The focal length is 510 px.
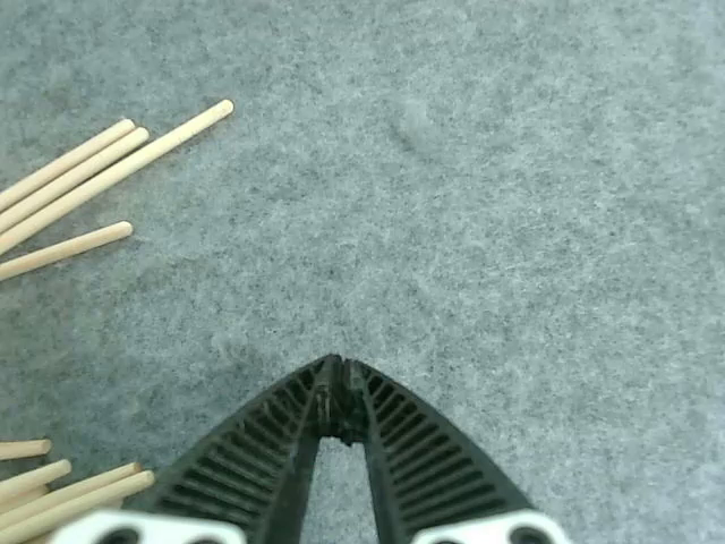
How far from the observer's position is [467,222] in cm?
18.1

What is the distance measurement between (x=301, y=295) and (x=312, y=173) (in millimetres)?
49

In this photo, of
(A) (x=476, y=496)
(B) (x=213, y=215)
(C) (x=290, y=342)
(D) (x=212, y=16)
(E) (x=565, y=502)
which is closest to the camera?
(A) (x=476, y=496)

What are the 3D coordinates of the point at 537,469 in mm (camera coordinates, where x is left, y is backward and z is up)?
(-47, -150, -58)

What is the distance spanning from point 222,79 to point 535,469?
0.621ft

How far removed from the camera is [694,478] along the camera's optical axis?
146 mm

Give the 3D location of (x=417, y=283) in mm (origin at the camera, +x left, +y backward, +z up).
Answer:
(-14, -173, -4)

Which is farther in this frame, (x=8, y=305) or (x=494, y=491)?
(x=8, y=305)

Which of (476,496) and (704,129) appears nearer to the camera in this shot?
(476,496)

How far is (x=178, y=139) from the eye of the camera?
199 millimetres

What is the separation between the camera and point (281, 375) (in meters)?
0.163

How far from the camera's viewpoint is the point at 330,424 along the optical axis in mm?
113

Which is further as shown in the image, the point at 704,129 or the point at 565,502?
the point at 704,129

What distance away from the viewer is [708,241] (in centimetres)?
17.4

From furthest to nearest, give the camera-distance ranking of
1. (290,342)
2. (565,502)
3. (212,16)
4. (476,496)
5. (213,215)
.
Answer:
(212,16), (213,215), (290,342), (565,502), (476,496)

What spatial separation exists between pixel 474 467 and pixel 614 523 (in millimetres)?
82

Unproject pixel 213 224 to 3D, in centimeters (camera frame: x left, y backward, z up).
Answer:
(5.9, -18.6, 1.7)

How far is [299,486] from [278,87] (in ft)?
0.546

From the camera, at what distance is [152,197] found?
0.633 ft

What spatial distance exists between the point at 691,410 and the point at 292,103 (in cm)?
17.8

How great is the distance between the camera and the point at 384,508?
0.278 feet

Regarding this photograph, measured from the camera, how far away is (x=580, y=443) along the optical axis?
5.98 inches

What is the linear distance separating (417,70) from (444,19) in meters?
0.032
